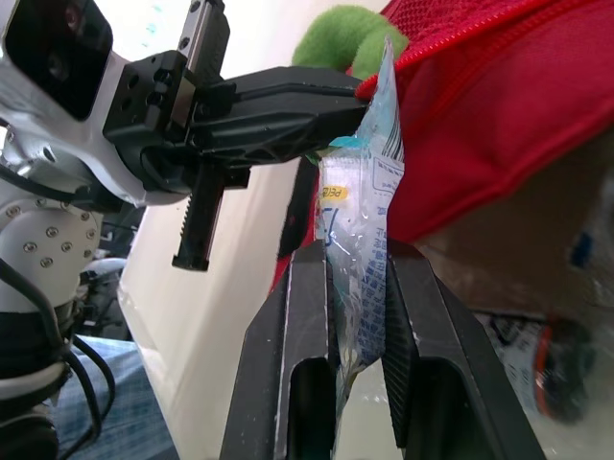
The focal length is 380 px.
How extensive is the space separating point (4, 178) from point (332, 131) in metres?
0.169

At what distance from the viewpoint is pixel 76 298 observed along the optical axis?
23.6cm

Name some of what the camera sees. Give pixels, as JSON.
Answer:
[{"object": "clear plastic packet", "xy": [360, 210]}]

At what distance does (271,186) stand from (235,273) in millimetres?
78

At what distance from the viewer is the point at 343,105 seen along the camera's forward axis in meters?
0.123

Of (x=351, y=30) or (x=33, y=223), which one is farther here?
(x=33, y=223)

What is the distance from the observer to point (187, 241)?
157 mm

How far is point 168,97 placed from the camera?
139mm

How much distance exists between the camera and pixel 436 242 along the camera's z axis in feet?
0.486

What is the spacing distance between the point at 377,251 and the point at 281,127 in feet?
0.224

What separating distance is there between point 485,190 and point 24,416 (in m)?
0.284

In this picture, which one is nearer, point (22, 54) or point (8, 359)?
point (22, 54)

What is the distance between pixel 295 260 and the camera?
0.081 meters

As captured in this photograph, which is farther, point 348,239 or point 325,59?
point 325,59

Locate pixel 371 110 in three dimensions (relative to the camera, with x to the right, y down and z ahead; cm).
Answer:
(1.6, -3.0, 9.6)

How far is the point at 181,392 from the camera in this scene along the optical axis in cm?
33.0

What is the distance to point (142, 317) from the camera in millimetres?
491

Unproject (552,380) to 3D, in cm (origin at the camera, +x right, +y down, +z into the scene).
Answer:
(7.2, 4.5, 10.9)
